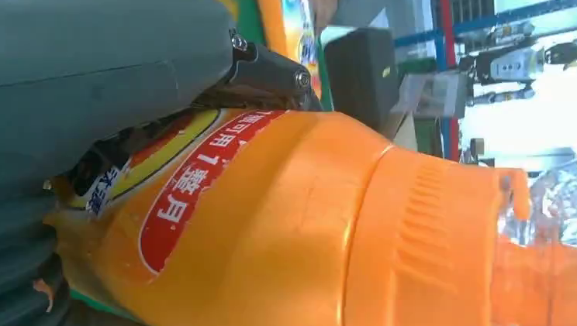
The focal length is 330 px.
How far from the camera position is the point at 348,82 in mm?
720

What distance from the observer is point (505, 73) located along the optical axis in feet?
8.36

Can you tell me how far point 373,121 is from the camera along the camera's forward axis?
725mm

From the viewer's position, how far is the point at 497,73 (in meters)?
2.57

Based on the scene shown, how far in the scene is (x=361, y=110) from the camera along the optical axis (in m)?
0.73

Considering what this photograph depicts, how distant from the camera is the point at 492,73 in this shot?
2586mm
